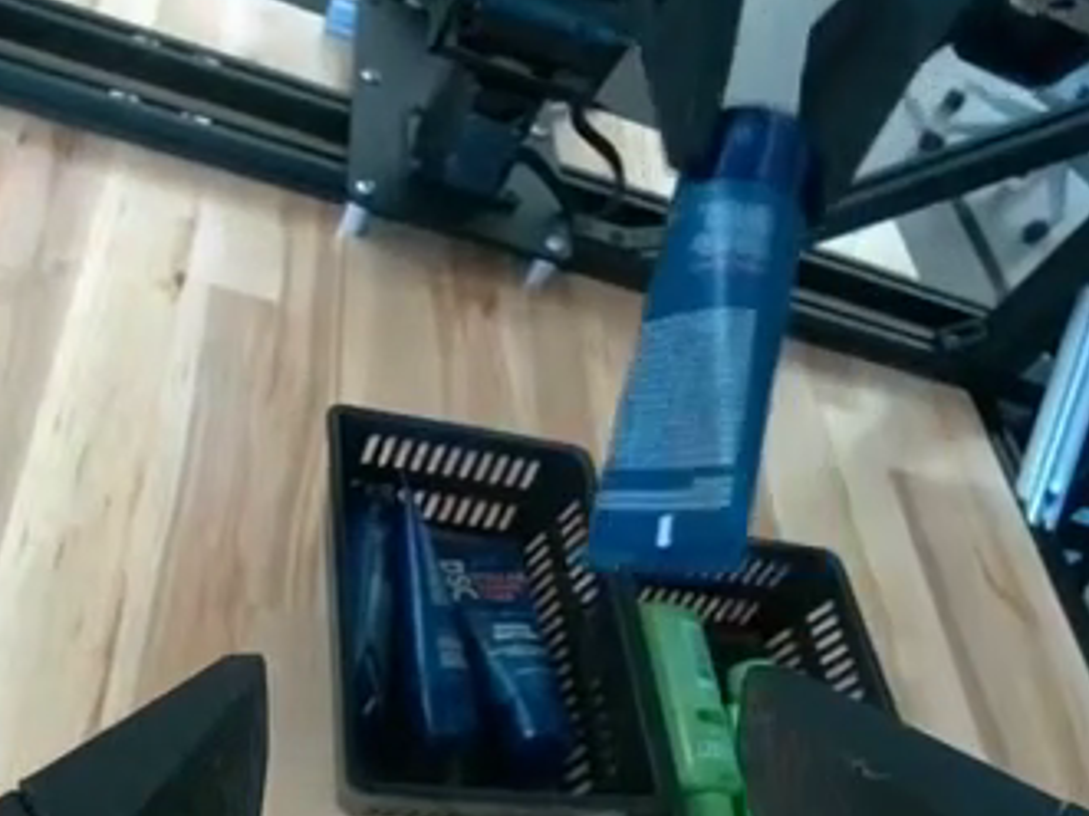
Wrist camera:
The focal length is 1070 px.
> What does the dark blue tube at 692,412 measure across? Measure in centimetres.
3.0 centimeters, roughly.
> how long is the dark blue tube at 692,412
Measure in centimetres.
Around 10.1 centimeters long.
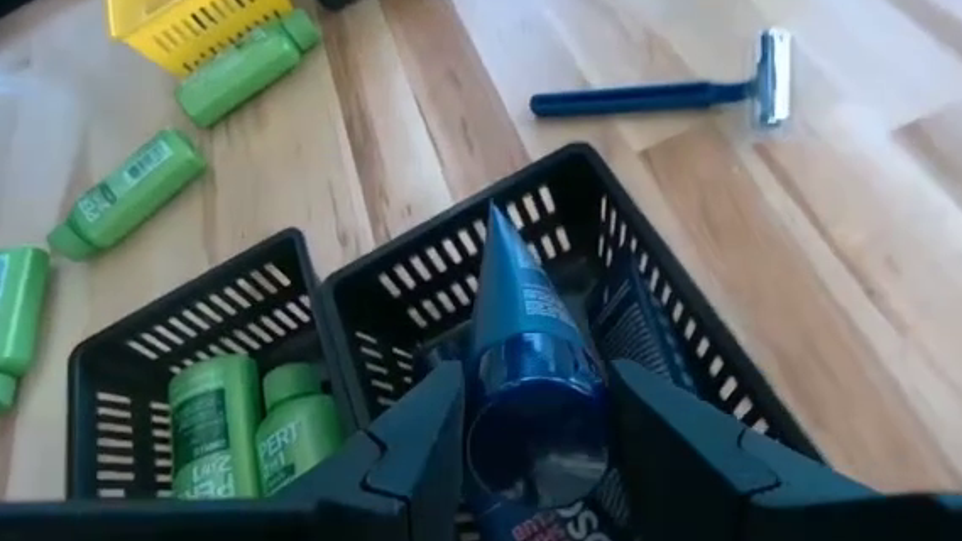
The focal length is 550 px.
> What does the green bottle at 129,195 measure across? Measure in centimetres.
3.3 centimeters, roughly.
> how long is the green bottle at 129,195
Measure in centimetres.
Around 10.0 centimeters long.
